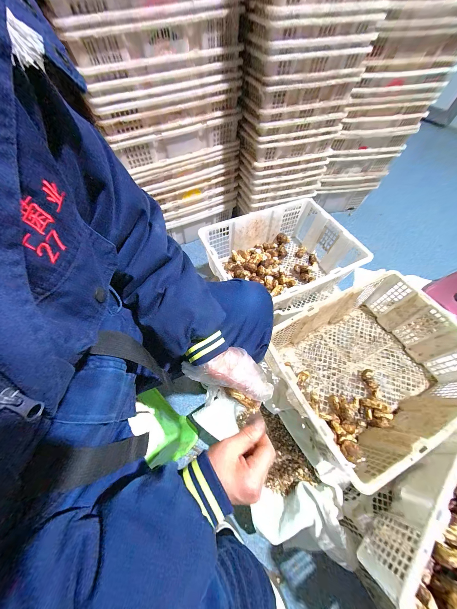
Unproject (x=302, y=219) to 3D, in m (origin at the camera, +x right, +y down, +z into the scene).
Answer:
(0.305, -0.348, 0.864)

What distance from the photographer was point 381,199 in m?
1.224

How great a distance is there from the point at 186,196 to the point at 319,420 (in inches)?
36.26

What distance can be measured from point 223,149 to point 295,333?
790 mm

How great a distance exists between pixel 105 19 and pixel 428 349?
115.8 cm

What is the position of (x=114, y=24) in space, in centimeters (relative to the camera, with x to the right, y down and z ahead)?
(-26.3, -64.8, 48.7)

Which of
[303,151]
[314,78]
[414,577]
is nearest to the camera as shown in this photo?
[414,577]

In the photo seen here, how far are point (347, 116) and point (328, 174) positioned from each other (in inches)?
9.66

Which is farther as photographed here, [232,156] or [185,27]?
[232,156]

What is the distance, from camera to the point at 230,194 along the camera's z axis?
101.9cm

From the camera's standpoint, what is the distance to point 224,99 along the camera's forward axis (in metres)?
0.735

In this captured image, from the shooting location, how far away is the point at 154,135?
0.693 meters

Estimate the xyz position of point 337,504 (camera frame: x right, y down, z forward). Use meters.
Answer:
(0.262, 0.480, 0.505)

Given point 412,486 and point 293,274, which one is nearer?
point 412,486

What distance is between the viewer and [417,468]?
1.544 feet

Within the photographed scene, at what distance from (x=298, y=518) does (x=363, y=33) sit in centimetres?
126.5

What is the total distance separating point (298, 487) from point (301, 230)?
0.867 metres

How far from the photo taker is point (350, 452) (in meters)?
0.453

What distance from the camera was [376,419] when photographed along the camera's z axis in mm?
533

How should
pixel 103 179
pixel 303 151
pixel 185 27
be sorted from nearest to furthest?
1. pixel 103 179
2. pixel 185 27
3. pixel 303 151

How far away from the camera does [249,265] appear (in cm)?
74.2

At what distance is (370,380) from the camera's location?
580mm

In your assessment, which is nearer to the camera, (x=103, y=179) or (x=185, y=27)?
(x=103, y=179)
